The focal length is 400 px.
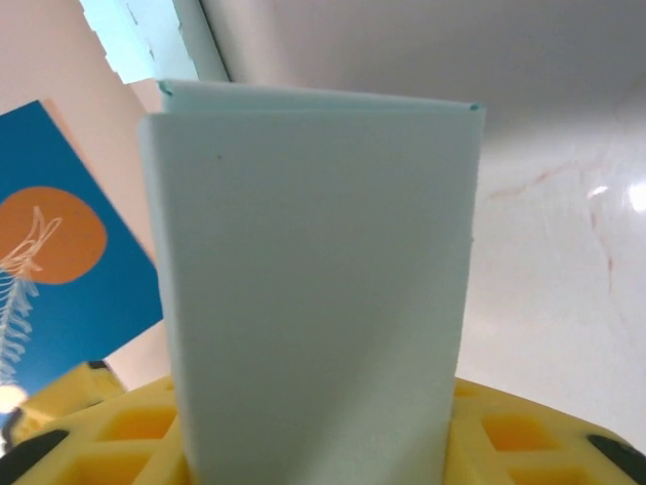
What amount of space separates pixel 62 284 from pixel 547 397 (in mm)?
721

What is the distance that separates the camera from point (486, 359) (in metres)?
0.224

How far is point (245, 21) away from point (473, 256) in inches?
7.03

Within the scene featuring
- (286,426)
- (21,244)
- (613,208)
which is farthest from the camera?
(21,244)

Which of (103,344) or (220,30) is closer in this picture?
(220,30)

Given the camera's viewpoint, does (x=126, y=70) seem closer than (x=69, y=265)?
Yes

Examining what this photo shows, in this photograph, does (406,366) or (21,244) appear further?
(21,244)

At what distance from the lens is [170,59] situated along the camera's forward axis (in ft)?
1.237

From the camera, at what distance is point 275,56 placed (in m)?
0.222

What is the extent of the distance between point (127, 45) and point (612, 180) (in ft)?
1.641

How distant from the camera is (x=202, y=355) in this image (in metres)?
0.053

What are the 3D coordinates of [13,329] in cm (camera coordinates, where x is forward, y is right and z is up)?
(64.1, -49.9, -14.1)

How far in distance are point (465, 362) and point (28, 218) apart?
2.268ft

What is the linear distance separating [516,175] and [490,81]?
0.108 ft

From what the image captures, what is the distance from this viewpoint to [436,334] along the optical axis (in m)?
0.061

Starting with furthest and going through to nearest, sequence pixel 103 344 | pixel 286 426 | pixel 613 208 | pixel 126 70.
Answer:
1. pixel 103 344
2. pixel 126 70
3. pixel 613 208
4. pixel 286 426

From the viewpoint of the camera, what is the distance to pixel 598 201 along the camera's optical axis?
11.8 centimetres

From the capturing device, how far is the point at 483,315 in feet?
0.662

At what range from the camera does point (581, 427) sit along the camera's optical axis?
6.5cm

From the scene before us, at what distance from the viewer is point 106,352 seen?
707 mm

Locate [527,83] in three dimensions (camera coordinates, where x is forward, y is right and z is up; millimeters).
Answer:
(115, 59, 46)

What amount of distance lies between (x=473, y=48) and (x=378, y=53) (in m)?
0.044

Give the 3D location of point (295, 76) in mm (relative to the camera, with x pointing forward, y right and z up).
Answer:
(217, -15, 90)
